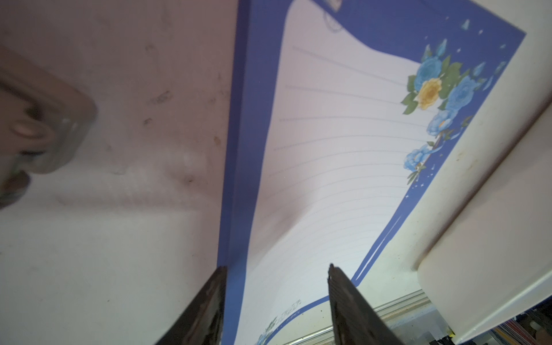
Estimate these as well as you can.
the spot at pixel <404, 42> z-depth (cm): 9
the spot at pixel <467, 91>/the spot at pixel <103, 85> closer to camera: spot at pixel <103, 85>
the spot at pixel <360, 97> to the spot at pixel <467, 91> straight line (cm): 8
the spot at pixel <311, 37> or the spot at pixel <285, 317> farther away: spot at pixel <285, 317>
estimated depth of the spot at pixel <360, 97> (cm): 10
depth of the spot at pixel <274, 43> (cm): 8
3D dist the spot at pixel <274, 43> to the spot at pixel <404, 42> (cm): 6
